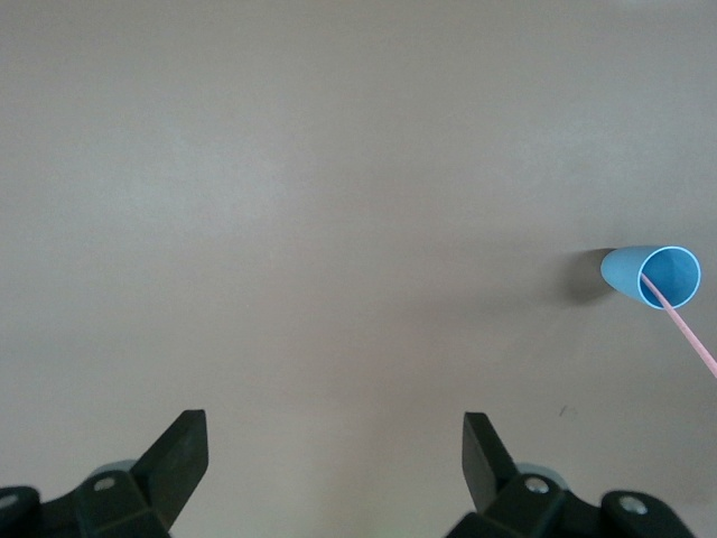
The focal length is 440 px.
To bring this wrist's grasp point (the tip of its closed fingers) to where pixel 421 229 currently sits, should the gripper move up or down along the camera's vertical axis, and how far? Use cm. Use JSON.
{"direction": "up", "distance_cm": 12.5}

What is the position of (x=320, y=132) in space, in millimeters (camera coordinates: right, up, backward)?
(-56, 192, -591)

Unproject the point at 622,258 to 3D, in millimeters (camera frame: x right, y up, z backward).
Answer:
(346, 21, -573)

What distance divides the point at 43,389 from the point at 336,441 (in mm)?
443

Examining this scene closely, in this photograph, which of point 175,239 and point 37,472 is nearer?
point 175,239

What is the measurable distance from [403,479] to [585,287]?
15.60 inches

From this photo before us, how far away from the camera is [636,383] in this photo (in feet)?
2.13

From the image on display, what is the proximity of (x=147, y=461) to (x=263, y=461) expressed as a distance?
1.955 ft

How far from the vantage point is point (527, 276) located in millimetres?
623

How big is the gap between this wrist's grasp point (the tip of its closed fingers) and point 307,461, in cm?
54.9

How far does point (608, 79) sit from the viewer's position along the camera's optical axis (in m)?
0.58

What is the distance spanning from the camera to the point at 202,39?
57.1 centimetres

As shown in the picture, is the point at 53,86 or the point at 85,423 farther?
the point at 85,423

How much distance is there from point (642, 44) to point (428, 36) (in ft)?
0.95

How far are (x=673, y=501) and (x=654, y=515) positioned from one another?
78.6 centimetres

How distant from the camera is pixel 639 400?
653mm

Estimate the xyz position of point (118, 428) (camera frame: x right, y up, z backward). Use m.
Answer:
(-0.367, -0.233, -0.649)

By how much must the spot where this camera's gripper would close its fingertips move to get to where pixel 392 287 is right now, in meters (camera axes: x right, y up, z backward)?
(0.054, 0.043, -0.459)

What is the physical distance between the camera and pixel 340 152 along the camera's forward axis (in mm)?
595

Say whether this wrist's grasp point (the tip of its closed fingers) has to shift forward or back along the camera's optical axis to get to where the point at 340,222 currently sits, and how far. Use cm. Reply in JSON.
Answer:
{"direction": "forward", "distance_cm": 44.4}

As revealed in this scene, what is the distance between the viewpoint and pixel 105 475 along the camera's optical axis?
11.4 cm

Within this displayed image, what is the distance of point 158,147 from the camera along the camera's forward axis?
23.25 inches

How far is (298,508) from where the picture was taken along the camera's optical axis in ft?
2.20

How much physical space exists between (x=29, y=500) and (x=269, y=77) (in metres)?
0.57
